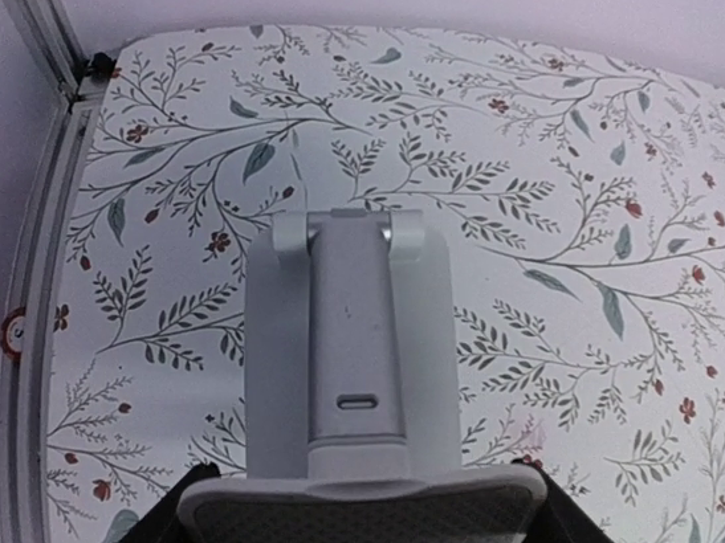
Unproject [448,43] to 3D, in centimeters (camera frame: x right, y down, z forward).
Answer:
(7.1, -18.7, 33.3)

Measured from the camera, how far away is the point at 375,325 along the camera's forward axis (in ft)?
0.354

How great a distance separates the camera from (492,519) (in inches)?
2.74

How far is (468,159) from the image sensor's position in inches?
11.37

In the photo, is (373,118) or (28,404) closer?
(28,404)

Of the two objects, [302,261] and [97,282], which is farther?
[97,282]

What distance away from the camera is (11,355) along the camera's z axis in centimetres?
24.8

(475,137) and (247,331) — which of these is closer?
(247,331)

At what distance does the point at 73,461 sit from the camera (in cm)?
19.4

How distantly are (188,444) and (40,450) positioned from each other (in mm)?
100

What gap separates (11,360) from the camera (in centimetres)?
24.7

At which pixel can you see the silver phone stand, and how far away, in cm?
[346,346], 10.4 cm

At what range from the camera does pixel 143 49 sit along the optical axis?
302mm

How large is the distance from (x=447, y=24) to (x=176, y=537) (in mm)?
397

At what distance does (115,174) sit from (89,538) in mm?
220

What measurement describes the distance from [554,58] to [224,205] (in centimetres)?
30.5

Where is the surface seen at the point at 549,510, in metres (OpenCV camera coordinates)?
(0.034, 0.044, 0.070)

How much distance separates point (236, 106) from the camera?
0.287m
